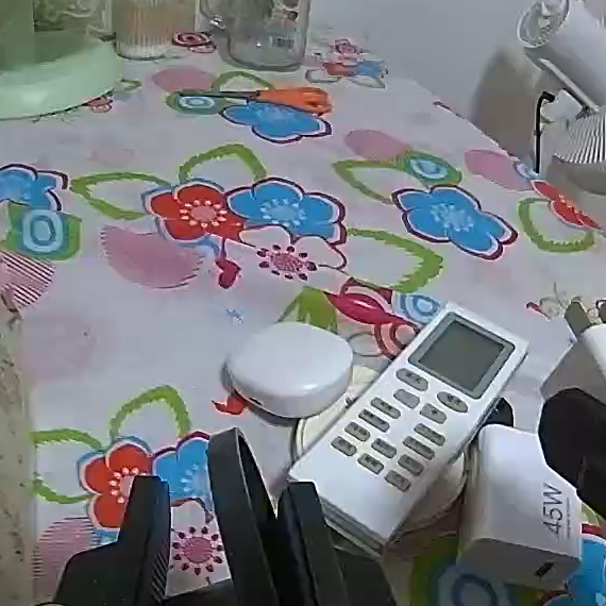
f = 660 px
- To swap the white remote and the white round puck, which way should someone at the camera slide the white round puck, left or right?
- Right.
- Going left to right through the image, is the white round puck the first of the white round puck and the white remote you would count?
- Yes.
